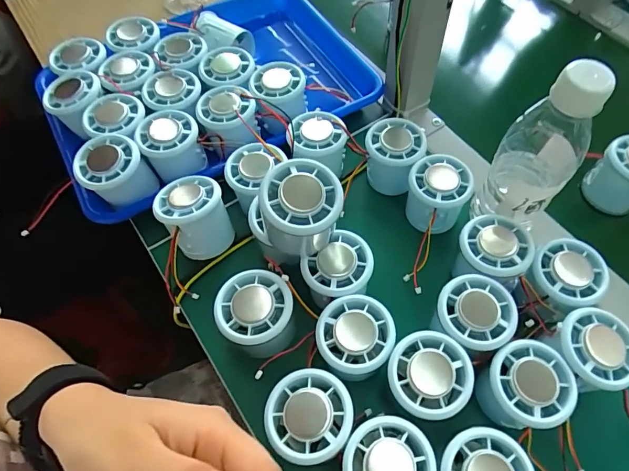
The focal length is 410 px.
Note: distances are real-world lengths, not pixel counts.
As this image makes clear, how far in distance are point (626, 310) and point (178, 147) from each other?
0.42m

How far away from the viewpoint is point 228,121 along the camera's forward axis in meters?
0.39

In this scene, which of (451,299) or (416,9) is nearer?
(451,299)

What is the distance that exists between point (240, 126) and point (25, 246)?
1.709ft

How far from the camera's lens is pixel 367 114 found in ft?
1.58

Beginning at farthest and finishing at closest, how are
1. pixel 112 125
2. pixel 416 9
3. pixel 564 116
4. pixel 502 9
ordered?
pixel 502 9 > pixel 112 125 > pixel 416 9 > pixel 564 116

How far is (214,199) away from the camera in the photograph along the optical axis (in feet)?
1.16

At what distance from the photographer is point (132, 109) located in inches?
16.23

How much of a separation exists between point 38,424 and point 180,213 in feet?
0.55

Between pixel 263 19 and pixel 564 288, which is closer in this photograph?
pixel 564 288

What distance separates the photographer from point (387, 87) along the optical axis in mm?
453

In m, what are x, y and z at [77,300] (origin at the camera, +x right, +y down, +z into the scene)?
(-0.418, 0.116, 0.768)

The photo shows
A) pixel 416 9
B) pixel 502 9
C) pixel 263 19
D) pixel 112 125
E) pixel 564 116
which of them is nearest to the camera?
pixel 564 116

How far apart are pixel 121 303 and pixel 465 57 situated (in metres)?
0.99

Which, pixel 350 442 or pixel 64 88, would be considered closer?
pixel 350 442

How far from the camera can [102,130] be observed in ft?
1.30

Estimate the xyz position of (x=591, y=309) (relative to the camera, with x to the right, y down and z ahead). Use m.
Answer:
(0.204, 0.055, 0.291)

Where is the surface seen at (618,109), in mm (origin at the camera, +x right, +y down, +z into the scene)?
(525, -219, 677)

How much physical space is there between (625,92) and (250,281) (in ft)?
2.32

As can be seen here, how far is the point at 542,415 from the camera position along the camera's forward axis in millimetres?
266

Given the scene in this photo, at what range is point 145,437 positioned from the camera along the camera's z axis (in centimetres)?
20.4

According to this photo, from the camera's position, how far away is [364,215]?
0.42 metres

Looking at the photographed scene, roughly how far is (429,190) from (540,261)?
108 mm
